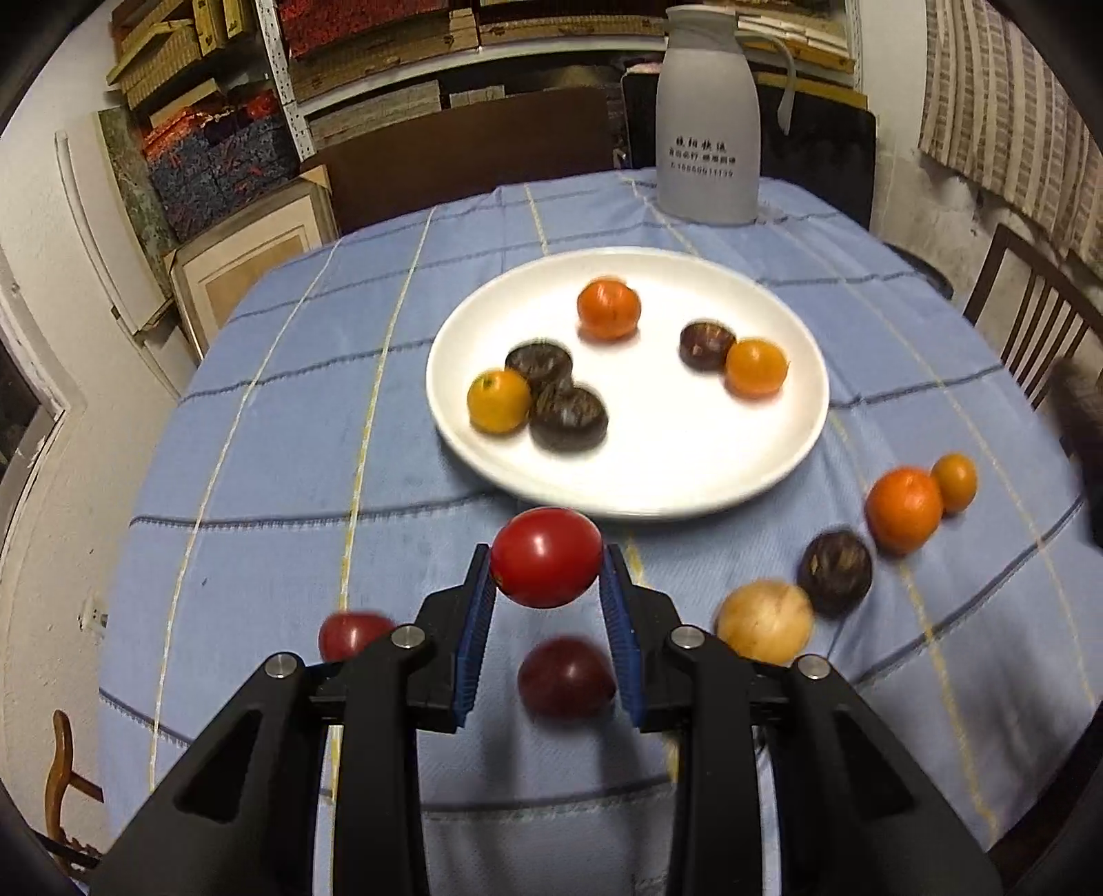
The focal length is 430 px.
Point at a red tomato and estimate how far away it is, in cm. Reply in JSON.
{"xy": [545, 558], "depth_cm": 10.4}
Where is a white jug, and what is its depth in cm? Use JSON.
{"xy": [706, 107], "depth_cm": 33.4}
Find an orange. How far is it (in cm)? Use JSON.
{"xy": [905, 502], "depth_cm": 15.6}
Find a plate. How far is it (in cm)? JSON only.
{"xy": [683, 449], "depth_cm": 23.0}
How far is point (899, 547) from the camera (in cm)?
16.1
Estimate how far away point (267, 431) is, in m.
0.299
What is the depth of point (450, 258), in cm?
45.0
